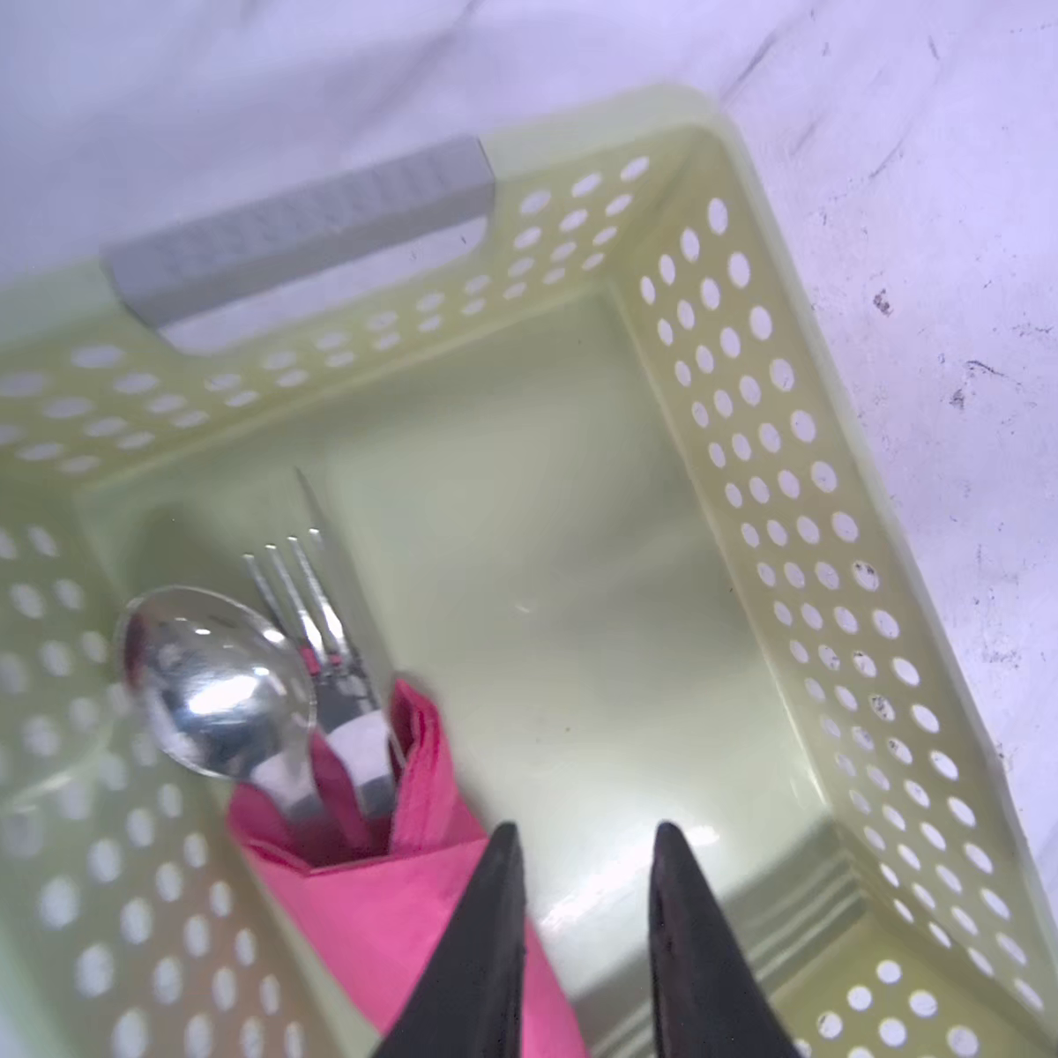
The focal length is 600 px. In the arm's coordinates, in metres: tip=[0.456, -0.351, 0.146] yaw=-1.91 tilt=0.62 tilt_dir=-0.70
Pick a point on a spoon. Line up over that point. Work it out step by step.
Spoon: pixel (210, 666)
Where the gripper would land: (499, 711)
Offset right in the picture ≈ -0.087 m
Offset up in the picture ≈ 0.019 m
Picture right, in the arm's axes = (cos(yaw), sin(yaw)) = (cos(-1.91), sin(-1.91)) = (-0.333, -0.943)
Picture up, in the arm's axes = (-sin(yaw), cos(yaw)) = (0.943, -0.333)
Move = offset right * picture right + offset up * picture up = -0.087 * (-0.333, -0.943) + 0.019 * (0.943, -0.333) = (0.047, 0.076) m
Target = tip + move = (0.456, -0.351) + (0.047, 0.076) = (0.503, -0.275) m
Distance to move = sqrt(0.047^2 + 0.076^2) = 0.089 m
Already lined up (within 0.02 m)? 0.089 >= 0.02, so no
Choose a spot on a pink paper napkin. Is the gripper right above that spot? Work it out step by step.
Pink paper napkin: pixel (368, 909)
Where the gripper would land: (499, 711)
Offset right in the picture ≈ -0.039 m
Offset up in the picture ≈ -0.041 m
Picture right, in the arm's axes = (cos(yaw), sin(yaw)) = (cos(-1.91), sin(-1.91)) = (-0.333, -0.943)
Picture up, in the arm's axes = (-sin(yaw), cos(yaw)) = (0.943, -0.333)
Move = offset right * picture right + offset up * picture up = -0.039 * (-0.333, -0.943) + (-0.041) * (0.943, -0.333) = (-0.026, 0.050) m
Target = tip + move = (0.456, -0.351) + (-0.026, 0.050) = (0.430, -0.301) m
Distance to move = sqrt((-0.026)^2 + 0.050^2) = 0.056 m
Lined up (within 0.02 m)? 0.056 >= 0.02, so no
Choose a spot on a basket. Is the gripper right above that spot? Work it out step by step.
Basket: pixel (568, 431)
Where the gripper would land: (499, 711)
Offset right in the picture ≈ 0.024 m
Offset up in the picture ≈ 0.095 m
Picture right, in the arm's axes = (cos(yaw), sin(yaw)) = (cos(-1.91), sin(-1.91)) = (-0.333, -0.943)
Picture up, in the arm's axes = (-sin(yaw), cos(yaw)) = (0.943, -0.333)
Move = offset right * picture right + offset up * picture up = 0.024 * (-0.333, -0.943) + 0.095 * (0.943, -0.333) = (0.082, -0.054) m
Target = tip + move = (0.456, -0.351) + (0.082, -0.054) = (0.538, -0.405) m
Distance to move = sqrt(0.082^2 + (-0.054)^2) = 0.098 m
Lined up (within 0.02 m)? 0.098 >= 0.02, so no
